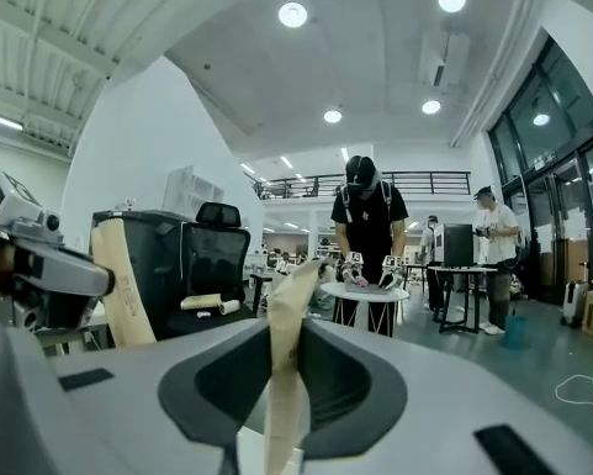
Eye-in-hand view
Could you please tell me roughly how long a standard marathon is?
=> A standard marathon is about 42.2 kilometres long.
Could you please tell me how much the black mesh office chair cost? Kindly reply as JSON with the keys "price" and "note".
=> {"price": null, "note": "Sorry, the price of the chair can't be told from a photo."}
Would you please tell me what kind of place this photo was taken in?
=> It appears to be a large indoor workspace with a high white ceiling and tall windows.
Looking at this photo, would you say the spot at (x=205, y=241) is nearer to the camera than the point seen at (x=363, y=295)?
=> No.
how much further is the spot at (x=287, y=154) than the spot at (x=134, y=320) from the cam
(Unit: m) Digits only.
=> 6.78
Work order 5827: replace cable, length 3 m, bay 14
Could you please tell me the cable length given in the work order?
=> It is 3 m.
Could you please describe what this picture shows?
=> A wide-angle view from a gripper holding a tan, paper-like item shows a person in a black cap and T-shirt working at a small white table, with other people, furniture and equipment around the room.
